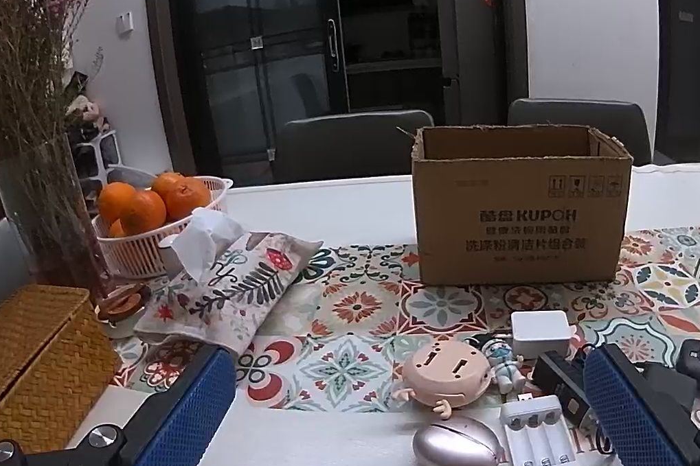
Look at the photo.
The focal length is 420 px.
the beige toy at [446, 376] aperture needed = 6.6 centimetres
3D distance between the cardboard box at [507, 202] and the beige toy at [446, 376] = 18.8 centimetres
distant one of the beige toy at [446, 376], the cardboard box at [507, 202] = the cardboard box
